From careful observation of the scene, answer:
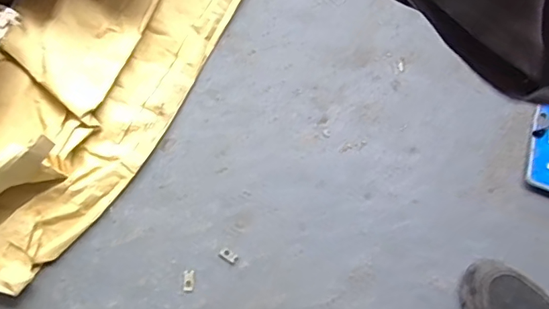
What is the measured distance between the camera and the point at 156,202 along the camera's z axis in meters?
0.602

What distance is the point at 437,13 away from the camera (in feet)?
0.600

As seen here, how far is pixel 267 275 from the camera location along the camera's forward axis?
0.570m

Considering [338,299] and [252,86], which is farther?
[252,86]

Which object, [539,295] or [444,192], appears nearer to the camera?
[539,295]

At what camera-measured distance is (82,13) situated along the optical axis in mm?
668

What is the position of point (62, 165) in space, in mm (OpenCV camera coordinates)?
(-272, 14, 592)

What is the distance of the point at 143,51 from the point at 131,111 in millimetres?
100

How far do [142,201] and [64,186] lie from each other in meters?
0.099

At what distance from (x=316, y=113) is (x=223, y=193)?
175mm

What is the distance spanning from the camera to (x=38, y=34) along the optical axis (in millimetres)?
642

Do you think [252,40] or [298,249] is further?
[252,40]

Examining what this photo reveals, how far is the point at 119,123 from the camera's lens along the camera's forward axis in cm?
62.7

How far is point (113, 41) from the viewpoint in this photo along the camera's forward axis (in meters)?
0.663

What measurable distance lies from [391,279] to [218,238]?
0.223 m

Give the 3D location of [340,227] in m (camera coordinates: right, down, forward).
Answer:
(0.086, 0.094, 0.601)

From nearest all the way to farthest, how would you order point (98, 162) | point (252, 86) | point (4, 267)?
point (4, 267), point (98, 162), point (252, 86)

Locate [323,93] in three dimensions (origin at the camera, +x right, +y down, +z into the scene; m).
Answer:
(0.071, -0.088, 0.671)

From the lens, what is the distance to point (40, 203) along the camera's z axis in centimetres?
57.3

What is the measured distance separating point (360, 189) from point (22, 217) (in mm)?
429

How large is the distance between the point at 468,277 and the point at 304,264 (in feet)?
0.656

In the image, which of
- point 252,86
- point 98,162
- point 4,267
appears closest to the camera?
point 4,267

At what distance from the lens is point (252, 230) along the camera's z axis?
1.948 ft
